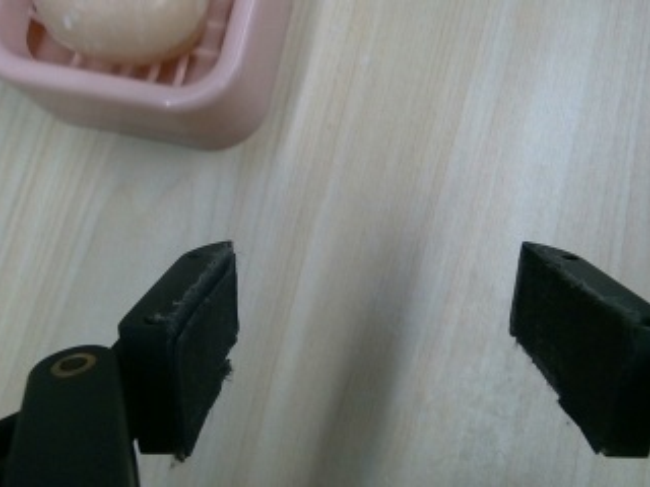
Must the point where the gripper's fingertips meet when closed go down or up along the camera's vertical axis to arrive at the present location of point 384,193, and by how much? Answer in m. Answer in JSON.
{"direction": "up", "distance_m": 0.025}

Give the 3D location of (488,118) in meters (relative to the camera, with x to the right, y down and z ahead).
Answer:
(0.058, -0.044, 0.155)

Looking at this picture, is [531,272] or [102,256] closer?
[531,272]

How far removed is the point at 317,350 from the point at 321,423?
0.024m

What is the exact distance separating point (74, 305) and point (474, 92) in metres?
0.159

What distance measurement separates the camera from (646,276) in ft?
0.486

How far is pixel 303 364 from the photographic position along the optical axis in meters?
0.150

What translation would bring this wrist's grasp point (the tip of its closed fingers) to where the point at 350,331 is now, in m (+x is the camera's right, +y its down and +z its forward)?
(-0.004, 0.023, 0.037)

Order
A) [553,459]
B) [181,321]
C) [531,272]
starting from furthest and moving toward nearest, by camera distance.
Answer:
[553,459]
[531,272]
[181,321]

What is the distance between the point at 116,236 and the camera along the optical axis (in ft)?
0.512

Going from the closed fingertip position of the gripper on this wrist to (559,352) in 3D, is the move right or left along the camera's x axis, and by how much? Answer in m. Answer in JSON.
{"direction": "right", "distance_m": 0.032}

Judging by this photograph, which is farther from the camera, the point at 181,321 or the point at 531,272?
the point at 531,272

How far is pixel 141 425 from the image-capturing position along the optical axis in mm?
70

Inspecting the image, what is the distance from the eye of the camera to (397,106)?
0.514ft

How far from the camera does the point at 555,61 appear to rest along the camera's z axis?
15.6 centimetres

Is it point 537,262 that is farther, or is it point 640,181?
point 640,181

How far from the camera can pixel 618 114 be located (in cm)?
15.4

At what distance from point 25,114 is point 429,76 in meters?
0.146

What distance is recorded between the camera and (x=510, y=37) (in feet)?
0.517

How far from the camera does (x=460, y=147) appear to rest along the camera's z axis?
155 mm

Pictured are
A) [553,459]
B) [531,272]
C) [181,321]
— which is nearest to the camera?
[181,321]

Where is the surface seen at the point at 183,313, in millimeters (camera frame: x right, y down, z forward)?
(-22, 11, 71)

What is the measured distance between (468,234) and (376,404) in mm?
66

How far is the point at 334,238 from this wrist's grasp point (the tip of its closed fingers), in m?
0.042

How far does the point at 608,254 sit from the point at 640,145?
0.041 m

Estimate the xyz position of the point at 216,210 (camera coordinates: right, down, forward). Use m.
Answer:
(-0.038, -0.012, 0.156)

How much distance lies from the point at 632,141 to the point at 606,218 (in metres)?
0.030
